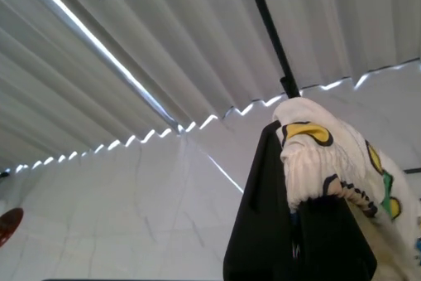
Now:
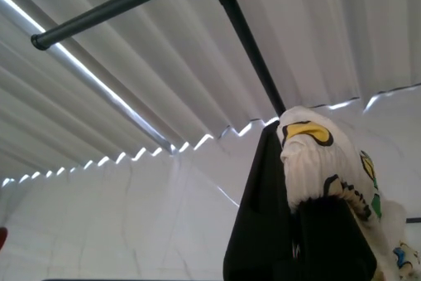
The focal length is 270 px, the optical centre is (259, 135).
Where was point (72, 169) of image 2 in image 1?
[83, 153]
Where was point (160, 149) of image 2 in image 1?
[169, 130]
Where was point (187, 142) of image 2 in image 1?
[194, 122]
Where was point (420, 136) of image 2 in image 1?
[404, 106]
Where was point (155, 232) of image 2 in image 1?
[165, 201]
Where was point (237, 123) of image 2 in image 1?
[240, 104]
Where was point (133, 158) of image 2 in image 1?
[142, 140]
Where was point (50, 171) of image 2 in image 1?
[63, 156]
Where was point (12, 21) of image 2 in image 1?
[44, 5]
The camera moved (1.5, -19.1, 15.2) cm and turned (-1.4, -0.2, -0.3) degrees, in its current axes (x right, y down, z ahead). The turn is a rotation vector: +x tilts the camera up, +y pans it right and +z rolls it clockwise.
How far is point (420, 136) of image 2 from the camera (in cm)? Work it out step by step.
Same point in image 1: (404, 106)
Lens distortion: small
With the camera's turn undone = (404, 106) rotated by (1.4, 0.2, 0.3) degrees = (406, 100)
Parallax in y = 100 - 136 = -36 px
Pixels from centre = 100 - 135 = -35 px
Depth = (focal length * move down - pixels from centre * move ahead) / parallax = (270 * (-19.1) - (-35) * 15.2) / (-36) = (-5157 - (-532)) / (-36) = -4625 / (-36) = 128.5 cm
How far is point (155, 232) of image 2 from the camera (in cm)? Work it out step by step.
Same point in image 1: (165, 201)
Lens distortion: small
With the camera's turn undone = (165, 201) rotated by (1.4, 0.2, 0.3) degrees = (166, 193)
Parallax in y = 193 - 232 = -39 px
Pixels from centre = 193 - 135 = 58 px
Depth = (focal length * move down - pixels from centre * move ahead) / parallax = (270 * (-19.1) - 58 * 15.2) / (-39) = (-5157 - 881.6) / (-39) = -6038.6 / (-39) = 154.8 cm
